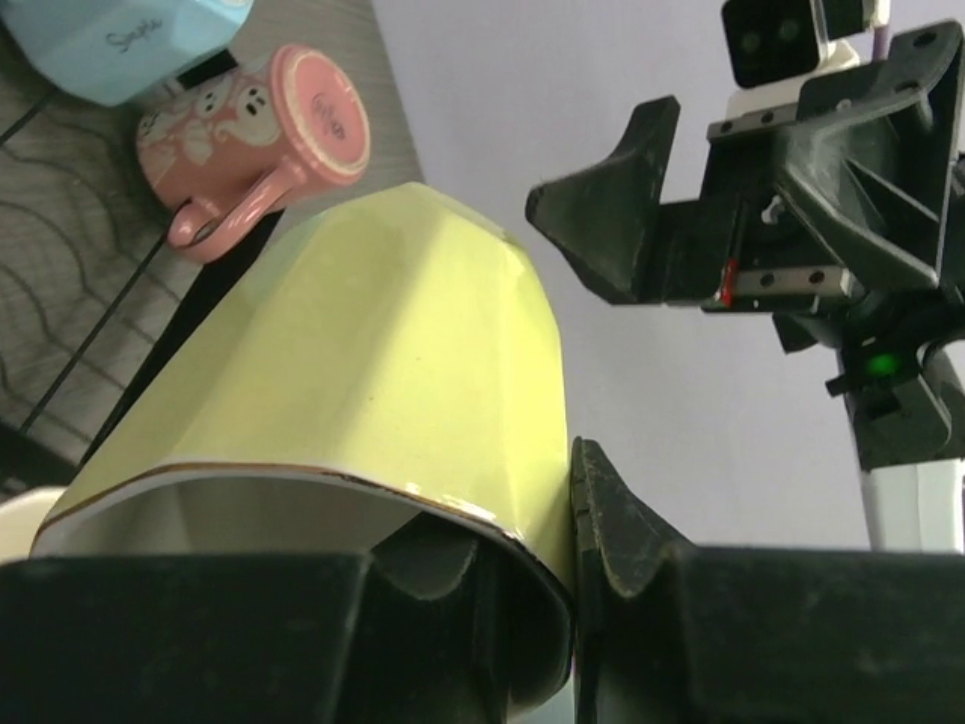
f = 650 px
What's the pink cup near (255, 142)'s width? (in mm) Probably around 80 mm.
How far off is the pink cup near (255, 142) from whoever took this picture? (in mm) 374 mm from the camera.
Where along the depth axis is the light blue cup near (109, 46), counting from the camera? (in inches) The camera is 13.5 in from the light blue cup near (109, 46).
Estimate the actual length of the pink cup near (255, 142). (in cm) 14.0 cm end to end.
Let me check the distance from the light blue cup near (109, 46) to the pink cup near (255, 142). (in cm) It's about 8.2 cm.
